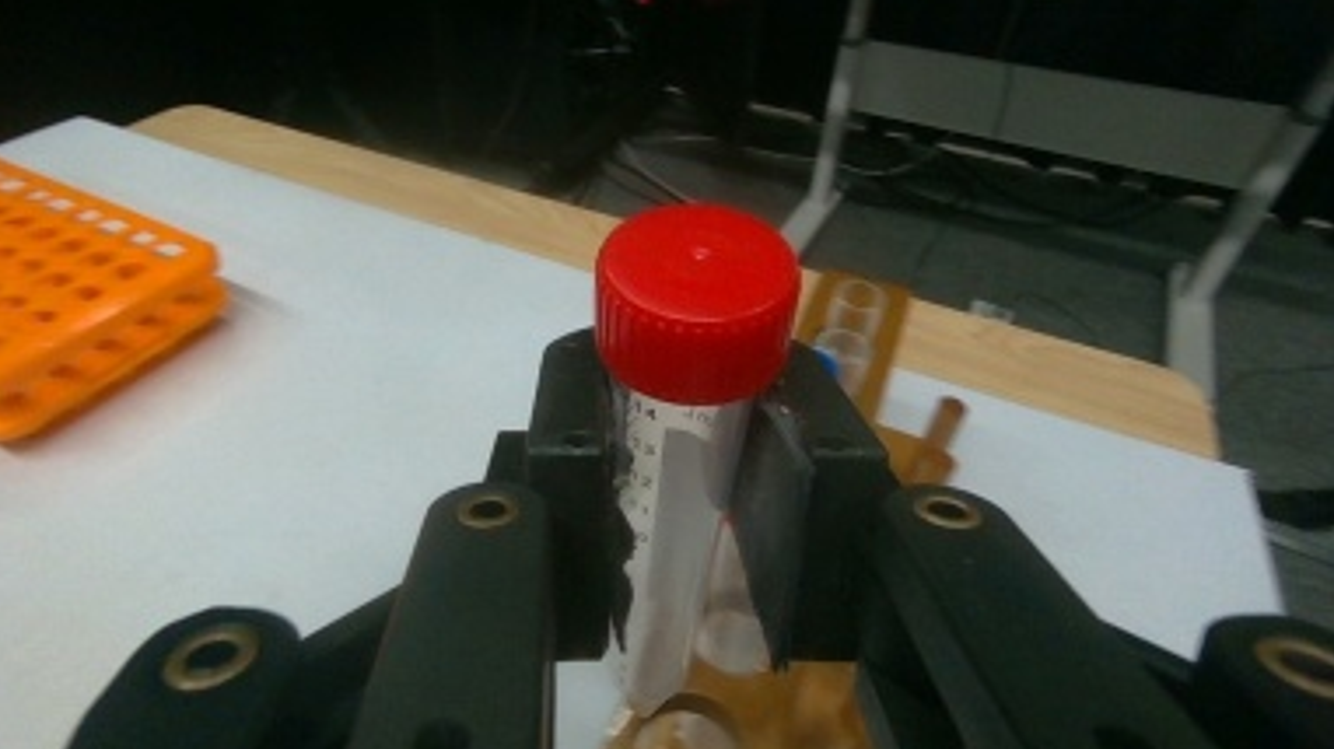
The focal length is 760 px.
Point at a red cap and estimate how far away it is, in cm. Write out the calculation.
Pixel: (698, 271)
Endpoints: (596, 304), (793, 304)
Size in pixels = 793 - 596 = 197 px
True size ≈ 2.0 cm
Depth = focal length × true size / size in pixels = 760 × 2.0 / 197 = 7.7 cm
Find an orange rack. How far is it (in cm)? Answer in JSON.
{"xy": [29, 288], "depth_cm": 34.7}
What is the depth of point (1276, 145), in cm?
125.8
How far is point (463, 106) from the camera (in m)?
1.61
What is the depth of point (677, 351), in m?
0.08
